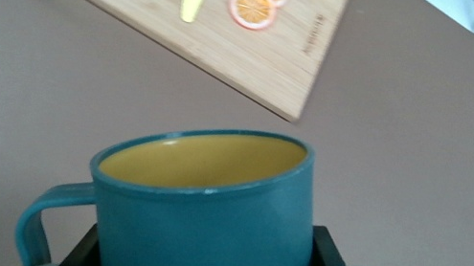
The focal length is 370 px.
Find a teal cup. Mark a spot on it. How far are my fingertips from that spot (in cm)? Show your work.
Where the fingertips would meet: at (210, 250), depth ≈ 16.4 cm
Teal cup: at (204, 210), depth ≈ 9.6 cm
Ahead = object depth − fingertip depth = 9.6 − 16.4 = -6.8 cm
Right of the fingertips ≈ 0.3 cm
Down from the fingertips ≈ -3.6 cm
Total distance = √(ahead² + right² + down²) = √((-6.8)² + 0.3² + (-3.6)²) = 7.7 cm
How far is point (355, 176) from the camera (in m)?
0.455
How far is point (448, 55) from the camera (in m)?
0.584
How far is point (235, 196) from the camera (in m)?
0.097
